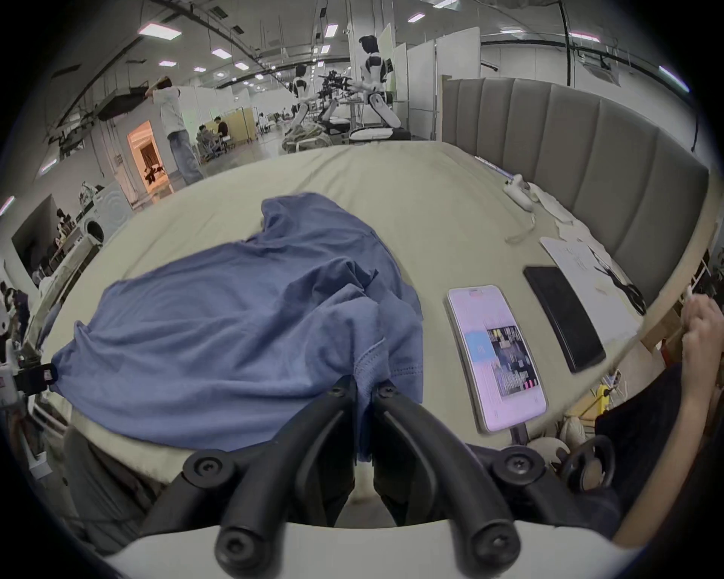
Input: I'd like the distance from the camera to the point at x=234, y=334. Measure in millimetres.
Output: 190
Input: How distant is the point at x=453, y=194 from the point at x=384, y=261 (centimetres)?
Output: 30
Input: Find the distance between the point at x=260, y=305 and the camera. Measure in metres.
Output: 0.22
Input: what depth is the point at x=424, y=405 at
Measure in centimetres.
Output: 15
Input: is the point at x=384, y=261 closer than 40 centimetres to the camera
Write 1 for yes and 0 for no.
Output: 1
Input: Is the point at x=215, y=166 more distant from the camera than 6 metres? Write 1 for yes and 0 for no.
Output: 0
